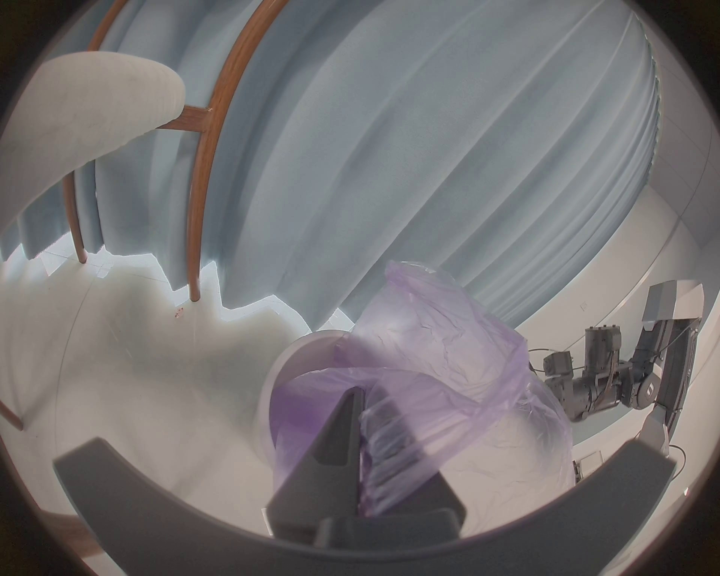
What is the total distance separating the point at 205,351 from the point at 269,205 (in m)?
0.32

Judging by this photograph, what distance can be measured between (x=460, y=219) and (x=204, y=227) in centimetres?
55.3

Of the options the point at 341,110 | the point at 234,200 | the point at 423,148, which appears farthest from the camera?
the point at 234,200

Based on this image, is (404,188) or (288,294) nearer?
(404,188)

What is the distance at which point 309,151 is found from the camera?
23.8 cm

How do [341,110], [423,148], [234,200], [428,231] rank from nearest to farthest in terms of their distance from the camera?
[341,110] → [423,148] → [234,200] → [428,231]

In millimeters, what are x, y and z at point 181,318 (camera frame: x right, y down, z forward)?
(-392, 66, 331)

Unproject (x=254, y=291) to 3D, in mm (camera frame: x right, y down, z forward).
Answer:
(-254, 7, 433)

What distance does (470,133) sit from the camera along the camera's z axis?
0.23 m

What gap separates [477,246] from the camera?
20.85 inches

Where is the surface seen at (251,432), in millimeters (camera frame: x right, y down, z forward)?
(-205, 273, 286)

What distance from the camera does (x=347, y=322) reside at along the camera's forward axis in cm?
62.8

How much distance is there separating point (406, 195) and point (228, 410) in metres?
0.51

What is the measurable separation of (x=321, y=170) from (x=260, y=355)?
403 millimetres

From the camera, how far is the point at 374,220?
34.3 centimetres

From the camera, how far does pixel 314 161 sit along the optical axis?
262 mm

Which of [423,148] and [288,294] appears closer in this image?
[423,148]

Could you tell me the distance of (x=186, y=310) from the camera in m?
0.35

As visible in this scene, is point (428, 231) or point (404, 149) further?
point (428, 231)

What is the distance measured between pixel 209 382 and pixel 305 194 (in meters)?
0.40

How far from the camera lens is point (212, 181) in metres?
0.27

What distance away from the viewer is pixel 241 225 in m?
0.28

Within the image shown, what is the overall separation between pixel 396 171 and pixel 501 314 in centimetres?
128.0
